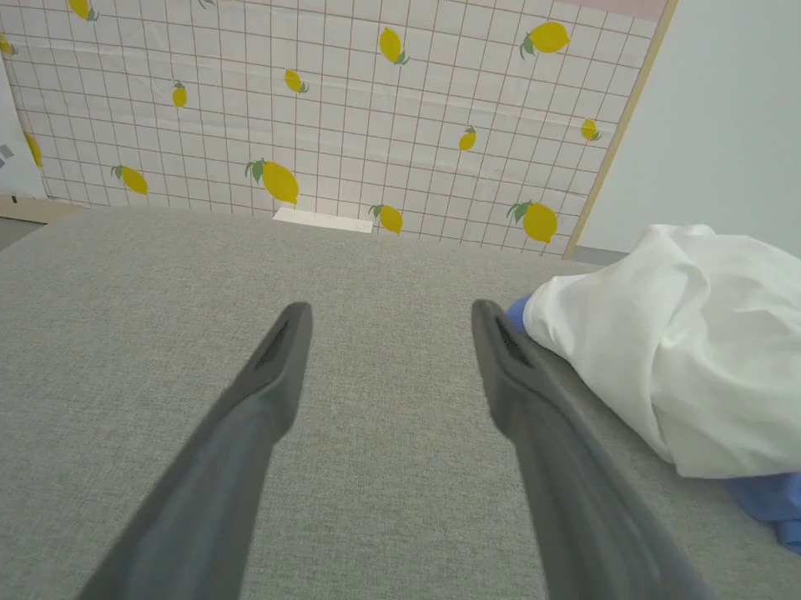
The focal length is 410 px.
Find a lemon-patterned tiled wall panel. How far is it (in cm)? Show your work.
Position in the image: (343, 108)
Edge pixels: (24, 128), (622, 128)
Span in pixels = 622 - 24 = 598 px
True span ≈ 125.8 cm
Depth = focal length × true span / span in pixels = 410 × 125.8 / 598 = 86.3 cm
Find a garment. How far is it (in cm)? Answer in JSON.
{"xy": [702, 376], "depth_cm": 18.9}
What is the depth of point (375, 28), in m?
0.724
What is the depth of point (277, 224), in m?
0.422
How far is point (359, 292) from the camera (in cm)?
31.6
